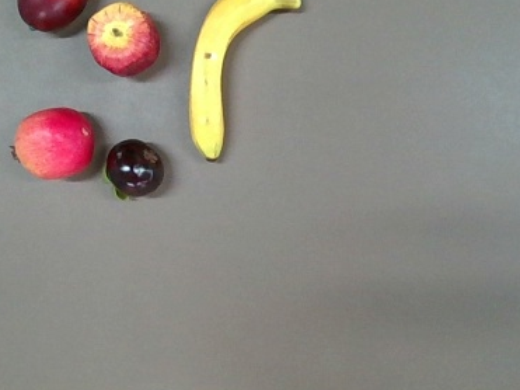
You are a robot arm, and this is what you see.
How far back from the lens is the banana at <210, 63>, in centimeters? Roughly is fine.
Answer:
55 centimeters
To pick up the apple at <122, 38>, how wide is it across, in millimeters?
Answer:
68 millimeters
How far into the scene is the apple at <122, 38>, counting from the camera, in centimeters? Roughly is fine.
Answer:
53 centimeters
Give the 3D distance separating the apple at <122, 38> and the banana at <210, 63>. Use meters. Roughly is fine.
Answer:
0.09 meters
